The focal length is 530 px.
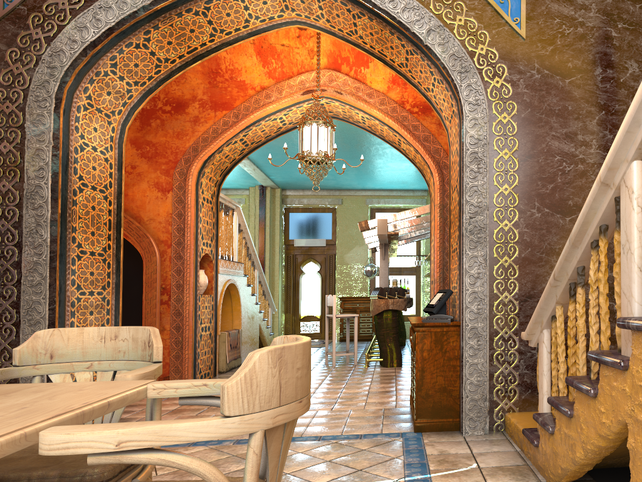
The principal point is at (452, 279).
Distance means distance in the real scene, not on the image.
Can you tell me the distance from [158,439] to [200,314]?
759 cm

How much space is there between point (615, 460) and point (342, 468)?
2.02 m

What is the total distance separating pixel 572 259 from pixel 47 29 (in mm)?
5033

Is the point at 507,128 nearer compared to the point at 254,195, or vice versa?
the point at 507,128

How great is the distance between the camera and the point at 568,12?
5.24 metres

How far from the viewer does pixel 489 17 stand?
5.16 metres

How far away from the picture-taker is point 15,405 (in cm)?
154

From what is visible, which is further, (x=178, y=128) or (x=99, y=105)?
(x=178, y=128)

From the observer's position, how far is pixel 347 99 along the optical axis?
8123 millimetres

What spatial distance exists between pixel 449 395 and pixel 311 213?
11959 millimetres

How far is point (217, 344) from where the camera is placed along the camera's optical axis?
29.4 feet

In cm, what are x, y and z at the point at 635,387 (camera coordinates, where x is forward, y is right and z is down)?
(234, 82, 47)

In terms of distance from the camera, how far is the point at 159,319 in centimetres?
780

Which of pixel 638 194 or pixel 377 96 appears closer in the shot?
pixel 638 194

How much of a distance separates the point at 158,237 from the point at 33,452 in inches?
248

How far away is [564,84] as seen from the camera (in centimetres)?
522

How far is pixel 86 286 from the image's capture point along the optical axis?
5.14 m

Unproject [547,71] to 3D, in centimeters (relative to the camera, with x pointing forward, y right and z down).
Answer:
(520, 92, -203)

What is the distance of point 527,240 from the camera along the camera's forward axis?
5136mm

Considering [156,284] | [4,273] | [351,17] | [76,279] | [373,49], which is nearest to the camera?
[4,273]

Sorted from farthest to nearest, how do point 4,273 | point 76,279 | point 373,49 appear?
point 373,49, point 76,279, point 4,273

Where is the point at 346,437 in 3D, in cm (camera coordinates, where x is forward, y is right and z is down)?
(493, -93, 146)

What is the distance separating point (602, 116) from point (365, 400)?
4230 millimetres
